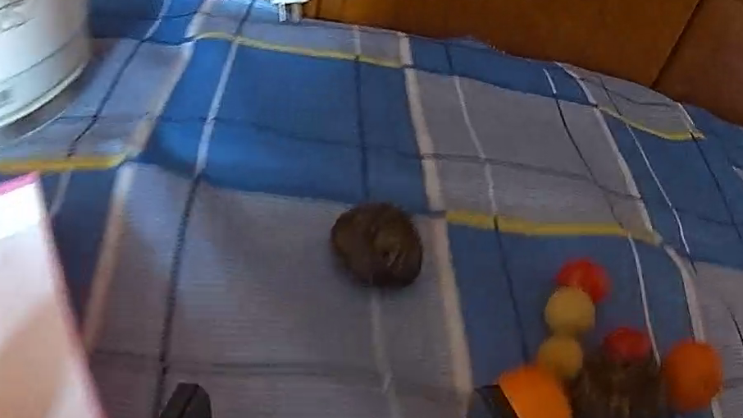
The dark brown wrinkled fruit at 376,241 is approximately 42 millimeters in width.
By my estimate, the tomato at 581,274 is 248 millimeters from the camera.
